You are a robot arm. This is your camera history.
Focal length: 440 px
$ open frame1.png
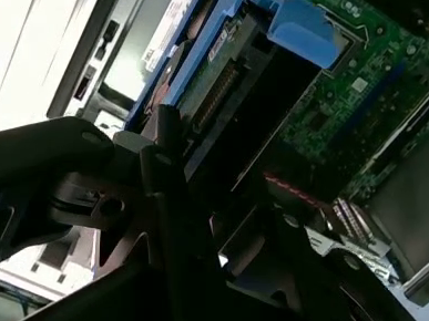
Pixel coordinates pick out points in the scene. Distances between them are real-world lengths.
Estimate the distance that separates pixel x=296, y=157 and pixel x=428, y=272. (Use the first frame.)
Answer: approximately 14.9 cm
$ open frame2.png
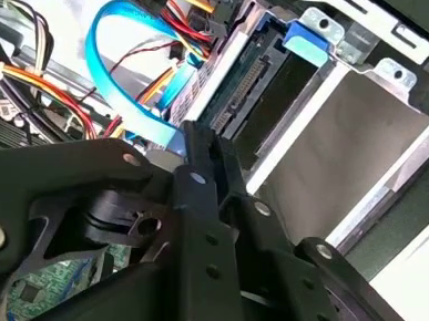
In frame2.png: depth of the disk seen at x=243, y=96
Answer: approximately 18.1 cm
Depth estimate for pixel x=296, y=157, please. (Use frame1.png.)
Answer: approximately 42.4 cm
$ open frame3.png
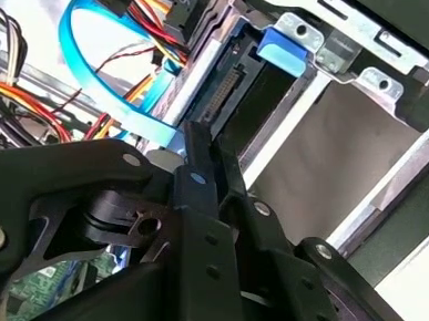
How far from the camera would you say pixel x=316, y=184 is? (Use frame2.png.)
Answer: approximately 27.6 cm
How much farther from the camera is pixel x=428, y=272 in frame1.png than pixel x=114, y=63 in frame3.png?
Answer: 8.1 cm
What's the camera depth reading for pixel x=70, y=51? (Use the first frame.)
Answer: approximately 28.0 cm
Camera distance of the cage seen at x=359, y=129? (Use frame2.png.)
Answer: approximately 25.7 cm
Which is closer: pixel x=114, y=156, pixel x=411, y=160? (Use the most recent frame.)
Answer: pixel x=114, y=156
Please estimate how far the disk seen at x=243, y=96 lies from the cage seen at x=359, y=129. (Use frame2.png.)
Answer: approximately 10.4 cm
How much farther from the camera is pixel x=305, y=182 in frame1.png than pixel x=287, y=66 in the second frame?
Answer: 20.6 cm
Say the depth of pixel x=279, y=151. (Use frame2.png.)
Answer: approximately 19.1 cm
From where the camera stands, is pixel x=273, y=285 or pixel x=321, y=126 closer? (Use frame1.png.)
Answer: pixel x=273, y=285
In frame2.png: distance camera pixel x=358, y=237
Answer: approximately 19.0 cm
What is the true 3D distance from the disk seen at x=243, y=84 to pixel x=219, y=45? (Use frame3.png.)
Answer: approximately 1.7 cm
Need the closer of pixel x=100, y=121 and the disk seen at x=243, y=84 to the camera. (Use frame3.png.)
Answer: the disk seen at x=243, y=84
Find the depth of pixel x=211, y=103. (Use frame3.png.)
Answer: approximately 16.8 cm
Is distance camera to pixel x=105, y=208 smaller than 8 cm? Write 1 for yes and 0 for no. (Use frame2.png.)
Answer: 0
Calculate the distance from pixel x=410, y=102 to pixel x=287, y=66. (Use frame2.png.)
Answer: approximately 4.8 cm
